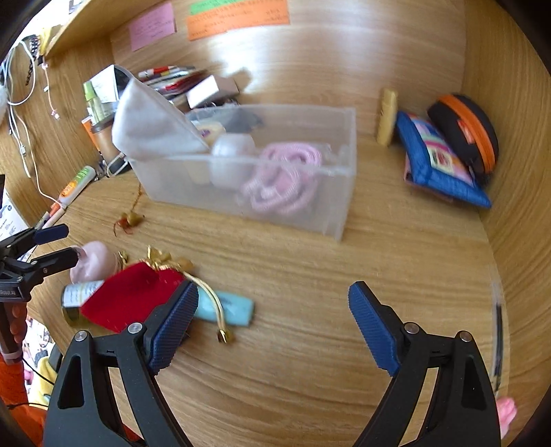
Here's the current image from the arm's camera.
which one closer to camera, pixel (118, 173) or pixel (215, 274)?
pixel (215, 274)
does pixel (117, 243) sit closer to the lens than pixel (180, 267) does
no
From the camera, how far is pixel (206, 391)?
0.112 meters
